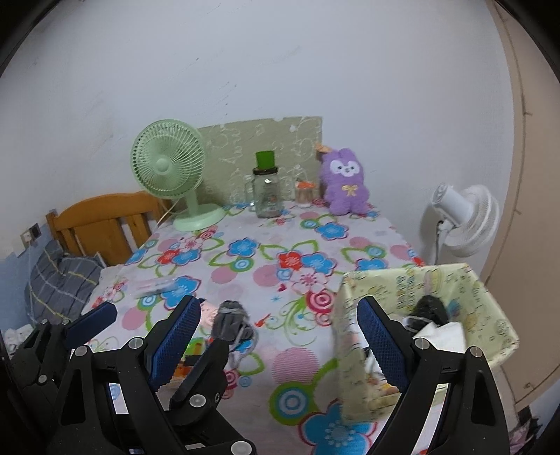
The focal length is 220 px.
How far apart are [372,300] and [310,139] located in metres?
0.644

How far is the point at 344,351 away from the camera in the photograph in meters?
0.176

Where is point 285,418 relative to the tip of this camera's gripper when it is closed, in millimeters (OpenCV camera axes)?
(7, 159, 48)

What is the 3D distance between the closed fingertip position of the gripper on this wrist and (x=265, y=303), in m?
0.220

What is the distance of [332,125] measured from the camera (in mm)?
611

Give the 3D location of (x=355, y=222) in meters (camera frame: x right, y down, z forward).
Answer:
(0.210, -0.048, 0.560)

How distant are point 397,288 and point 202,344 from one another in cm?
26.3

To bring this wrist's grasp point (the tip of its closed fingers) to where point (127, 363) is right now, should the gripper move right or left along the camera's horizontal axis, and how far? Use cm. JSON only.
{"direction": "left", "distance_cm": 5.8}

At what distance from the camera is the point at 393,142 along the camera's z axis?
62.3 centimetres

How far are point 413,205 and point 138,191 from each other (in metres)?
1.086

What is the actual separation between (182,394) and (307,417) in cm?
18.6

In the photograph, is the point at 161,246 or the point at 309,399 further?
the point at 161,246

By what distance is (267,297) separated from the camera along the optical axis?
351mm

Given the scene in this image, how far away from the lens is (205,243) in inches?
20.66

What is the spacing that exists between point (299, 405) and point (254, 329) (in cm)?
13.3

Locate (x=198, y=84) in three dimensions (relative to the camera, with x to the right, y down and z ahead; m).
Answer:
(-0.262, -0.509, 0.535)

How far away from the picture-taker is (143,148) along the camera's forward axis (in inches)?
16.87

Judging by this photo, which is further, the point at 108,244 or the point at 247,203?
the point at 108,244

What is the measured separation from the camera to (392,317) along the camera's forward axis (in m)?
0.252

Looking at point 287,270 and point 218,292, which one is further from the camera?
point 287,270

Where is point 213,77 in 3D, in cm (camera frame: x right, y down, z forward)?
(-20.9, -52.3, 52.5)

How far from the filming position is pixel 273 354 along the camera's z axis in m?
0.256

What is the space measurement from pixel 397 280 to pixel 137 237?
3.070 feet

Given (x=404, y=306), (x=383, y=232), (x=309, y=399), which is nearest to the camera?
(x=309, y=399)

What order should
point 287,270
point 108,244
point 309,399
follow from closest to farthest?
point 309,399
point 287,270
point 108,244

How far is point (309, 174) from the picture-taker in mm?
698

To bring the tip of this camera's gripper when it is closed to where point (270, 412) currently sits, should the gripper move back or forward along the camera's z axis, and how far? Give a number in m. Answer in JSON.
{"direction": "forward", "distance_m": 0.054}
